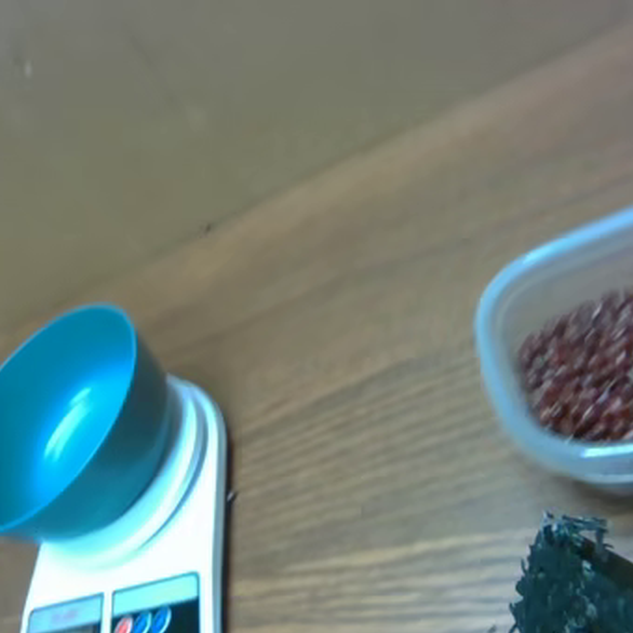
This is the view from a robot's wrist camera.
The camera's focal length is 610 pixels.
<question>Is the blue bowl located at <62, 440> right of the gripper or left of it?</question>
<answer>left</answer>
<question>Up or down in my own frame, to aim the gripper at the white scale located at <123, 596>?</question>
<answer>down</answer>
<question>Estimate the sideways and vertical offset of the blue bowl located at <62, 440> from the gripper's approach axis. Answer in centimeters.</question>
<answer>13.4 centimeters left, then 19.3 centimeters down</answer>
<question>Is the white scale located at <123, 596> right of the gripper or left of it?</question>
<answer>left</answer>
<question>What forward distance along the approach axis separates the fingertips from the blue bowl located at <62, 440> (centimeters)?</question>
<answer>30.9 centimeters</answer>
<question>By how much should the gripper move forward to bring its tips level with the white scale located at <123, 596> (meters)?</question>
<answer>0.195 meters</answer>
